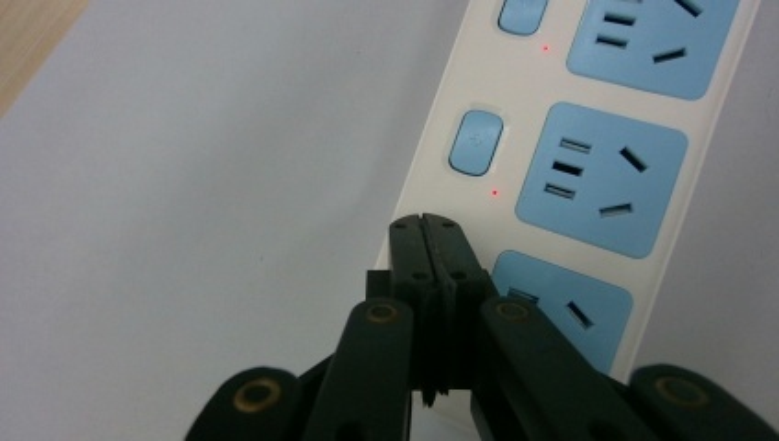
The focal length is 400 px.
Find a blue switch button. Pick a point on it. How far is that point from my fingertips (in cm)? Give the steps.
Where the fingertips would meet: pixel (423, 247), depth ≈ 11.4 cm
Blue switch button: pixel (476, 140), depth ≈ 11.1 cm
Ahead = object depth - fingertip depth = 11.1 - 11.4 = -0.3 cm
Right of the fingertips ≈ 1.5 cm
Down from the fingertips ≈ -3.0 cm
Straight-line distance = sqrt(ahead^2 + right^2 + down^2) = sqrt((-0.3)^2 + 1.5^2 + (-3.0)^2) = 3.4 cm
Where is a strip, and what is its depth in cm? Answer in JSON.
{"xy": [552, 173], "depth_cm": 10.6}
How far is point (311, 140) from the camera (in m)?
0.16
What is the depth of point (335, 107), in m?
0.16
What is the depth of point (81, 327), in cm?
17.3
